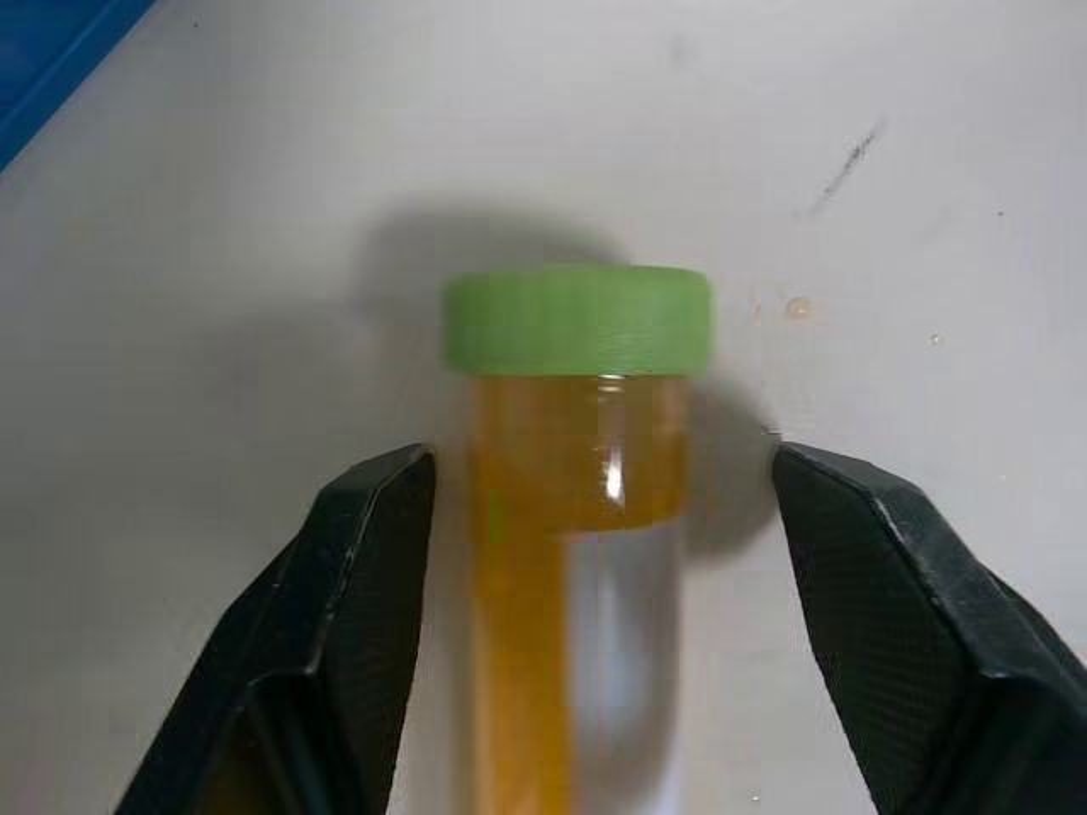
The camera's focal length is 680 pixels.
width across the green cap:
1.2 cm
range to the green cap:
7.8 cm
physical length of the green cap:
3.4 cm
